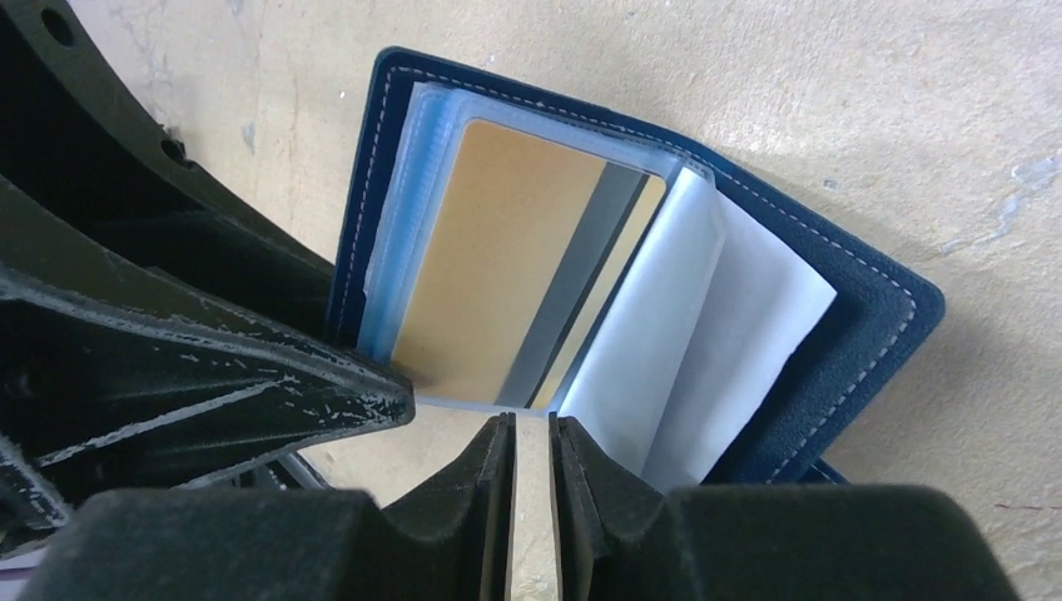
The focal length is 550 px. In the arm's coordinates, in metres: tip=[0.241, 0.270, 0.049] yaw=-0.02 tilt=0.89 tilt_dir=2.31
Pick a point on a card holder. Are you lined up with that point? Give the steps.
Card holder: at (883, 316)
Spot straight below the gripper: (573, 387)
Error right in the image ~ 0.074 m
Error up in the image ~ 0.031 m
Image right, in the arm's axes = (cos(yaw), sin(yaw)) = (cos(-0.02), sin(-0.02)) = (1.000, -0.020)
Image up, in the arm's axes = (-sin(yaw), cos(yaw)) = (0.020, 1.000)
Move = error right * image right + error up * image up = 0.074 * (1.000, -0.020) + 0.031 * (0.020, 1.000) = (0.075, 0.030) m
Target = tip + move = (0.241, 0.270) + (0.075, 0.030) = (0.316, 0.300) m
Distance to move = sqrt(0.075**2 + 0.030**2) = 0.081 m
Lined up (within 0.02 m)? 0.081 >= 0.02, so no
